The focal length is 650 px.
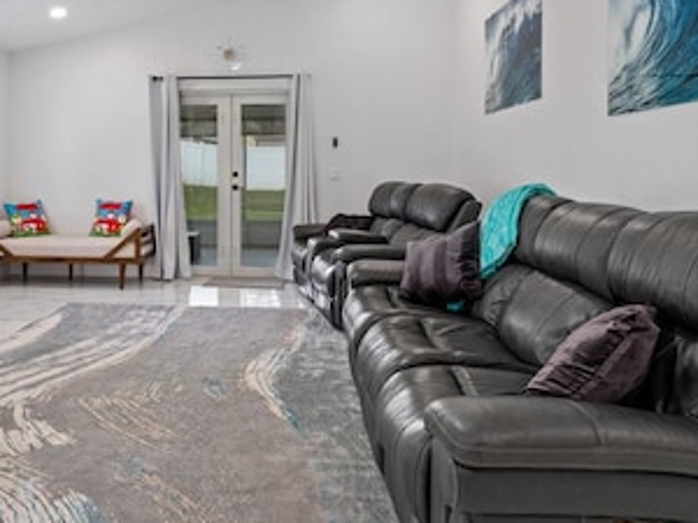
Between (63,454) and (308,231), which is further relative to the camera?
(308,231)

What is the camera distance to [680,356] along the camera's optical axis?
77.8 inches

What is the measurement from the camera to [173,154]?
6.58 metres

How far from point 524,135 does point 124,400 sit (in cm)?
307

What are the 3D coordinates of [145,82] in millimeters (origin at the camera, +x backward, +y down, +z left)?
(-6539, -1911, 2177)

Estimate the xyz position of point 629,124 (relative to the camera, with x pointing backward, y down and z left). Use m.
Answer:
(-3.23, -0.65, -1.26)

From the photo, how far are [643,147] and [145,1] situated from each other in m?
4.52

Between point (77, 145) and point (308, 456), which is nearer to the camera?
point (308, 456)

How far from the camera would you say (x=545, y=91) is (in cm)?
417

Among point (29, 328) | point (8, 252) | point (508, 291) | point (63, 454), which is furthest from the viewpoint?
point (8, 252)

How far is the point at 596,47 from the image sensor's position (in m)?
3.49

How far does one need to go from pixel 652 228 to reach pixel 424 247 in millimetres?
1438

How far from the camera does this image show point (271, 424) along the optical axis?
3024mm

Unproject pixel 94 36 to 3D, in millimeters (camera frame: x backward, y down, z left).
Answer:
(-6426, -2417, 2731)

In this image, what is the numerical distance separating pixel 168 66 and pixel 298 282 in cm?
266

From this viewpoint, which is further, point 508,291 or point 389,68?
point 389,68

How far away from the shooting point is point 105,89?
257 inches

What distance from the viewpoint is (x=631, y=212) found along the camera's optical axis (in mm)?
2499

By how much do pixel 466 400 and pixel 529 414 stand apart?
0.43 feet

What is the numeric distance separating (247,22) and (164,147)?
1.58 meters

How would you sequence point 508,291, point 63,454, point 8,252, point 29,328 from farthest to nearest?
point 8,252, point 29,328, point 508,291, point 63,454

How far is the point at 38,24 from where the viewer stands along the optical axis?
557 cm

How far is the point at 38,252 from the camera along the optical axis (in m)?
6.00
